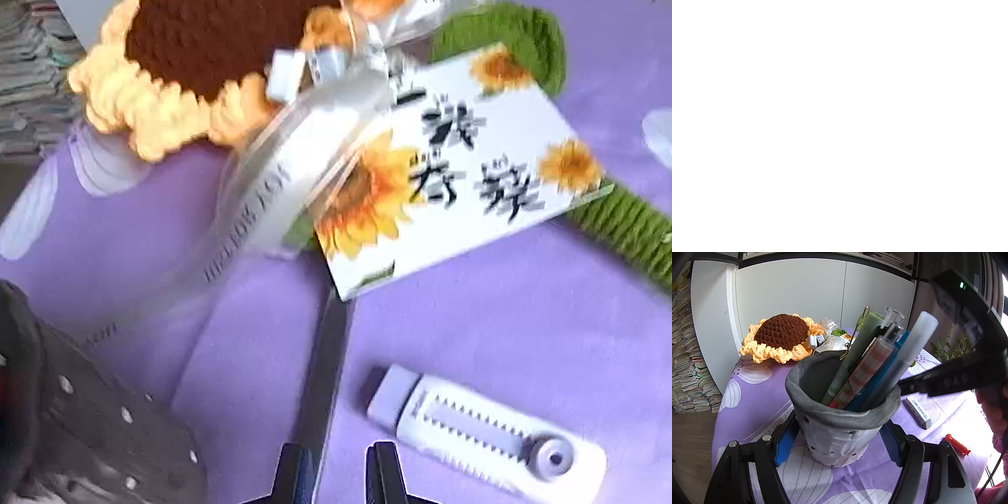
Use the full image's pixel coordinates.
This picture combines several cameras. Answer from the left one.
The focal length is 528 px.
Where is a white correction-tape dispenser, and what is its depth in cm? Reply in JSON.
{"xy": [488, 439], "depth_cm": 15.9}
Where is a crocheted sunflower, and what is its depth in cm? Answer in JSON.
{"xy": [236, 21], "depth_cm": 22.2}
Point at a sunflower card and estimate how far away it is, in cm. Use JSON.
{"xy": [458, 174], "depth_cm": 18.9}
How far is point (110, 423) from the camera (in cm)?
13.0
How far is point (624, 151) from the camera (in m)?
0.214
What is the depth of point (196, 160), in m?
0.269
